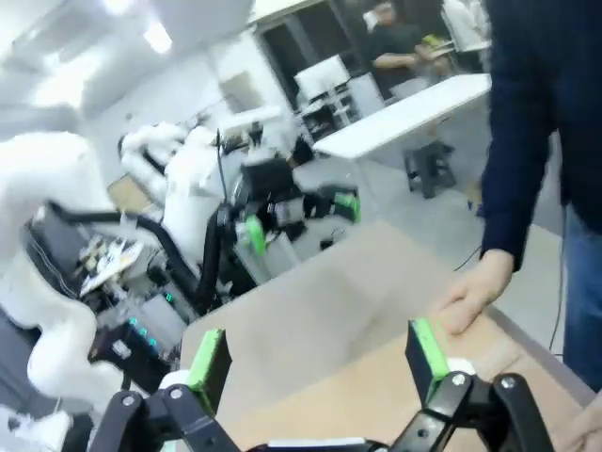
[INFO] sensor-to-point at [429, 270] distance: 0.6 m
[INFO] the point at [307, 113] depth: 4.1 m
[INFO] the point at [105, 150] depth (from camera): 4.0 m
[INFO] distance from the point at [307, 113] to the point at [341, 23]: 1.7 m
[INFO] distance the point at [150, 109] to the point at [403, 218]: 3.6 m
